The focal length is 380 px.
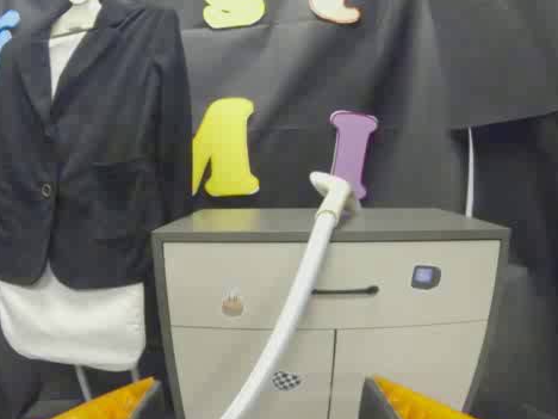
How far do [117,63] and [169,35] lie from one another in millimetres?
122

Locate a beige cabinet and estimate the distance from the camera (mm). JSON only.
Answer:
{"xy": [403, 338], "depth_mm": 529}

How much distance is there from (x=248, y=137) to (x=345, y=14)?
56.0 centimetres

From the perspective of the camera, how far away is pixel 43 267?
0.595 metres

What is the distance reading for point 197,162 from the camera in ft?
3.518

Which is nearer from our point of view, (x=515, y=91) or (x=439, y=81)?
(x=515, y=91)

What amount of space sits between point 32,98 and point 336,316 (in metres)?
0.706

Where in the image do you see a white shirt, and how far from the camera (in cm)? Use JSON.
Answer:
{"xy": [72, 325], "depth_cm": 61.1}

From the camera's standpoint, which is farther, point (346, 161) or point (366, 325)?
point (346, 161)

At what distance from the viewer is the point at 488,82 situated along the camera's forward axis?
0.800m

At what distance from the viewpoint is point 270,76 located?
107.3cm

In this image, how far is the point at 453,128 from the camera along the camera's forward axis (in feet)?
3.163

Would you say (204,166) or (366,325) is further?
(204,166)

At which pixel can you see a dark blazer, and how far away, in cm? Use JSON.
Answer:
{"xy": [87, 146], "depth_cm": 60.3}

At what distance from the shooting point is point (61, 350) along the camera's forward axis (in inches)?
24.39

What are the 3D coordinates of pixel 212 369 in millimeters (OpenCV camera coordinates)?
(-101, 278, 534)

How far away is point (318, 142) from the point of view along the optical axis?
109.0 centimetres

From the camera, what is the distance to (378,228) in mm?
554

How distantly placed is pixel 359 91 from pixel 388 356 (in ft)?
2.821

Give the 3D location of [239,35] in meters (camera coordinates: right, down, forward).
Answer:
(-0.119, -0.620, 1.070)
